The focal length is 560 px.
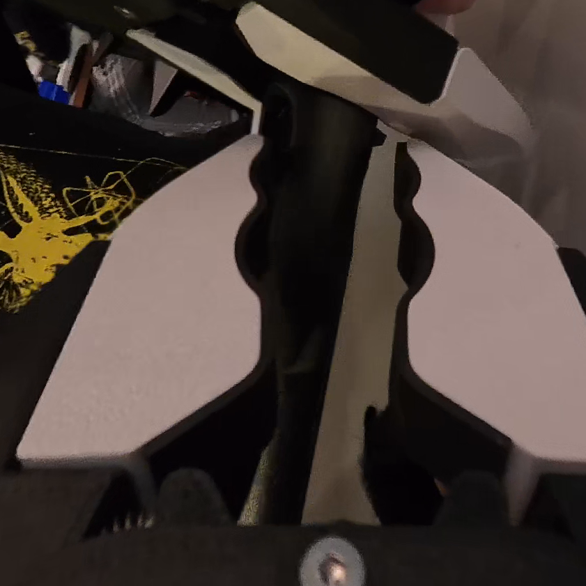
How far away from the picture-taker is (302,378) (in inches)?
5.65

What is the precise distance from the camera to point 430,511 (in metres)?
0.211

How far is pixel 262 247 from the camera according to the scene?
0.348ft

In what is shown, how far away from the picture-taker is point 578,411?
0.069 m

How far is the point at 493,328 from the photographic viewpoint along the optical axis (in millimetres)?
79

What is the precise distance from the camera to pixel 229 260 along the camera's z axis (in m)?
0.091

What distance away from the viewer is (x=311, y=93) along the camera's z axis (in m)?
0.128

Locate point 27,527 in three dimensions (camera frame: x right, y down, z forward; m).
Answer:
(-0.026, 0.022, 0.064)

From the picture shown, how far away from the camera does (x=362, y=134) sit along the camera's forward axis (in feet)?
0.427

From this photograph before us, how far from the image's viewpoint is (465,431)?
0.069 meters
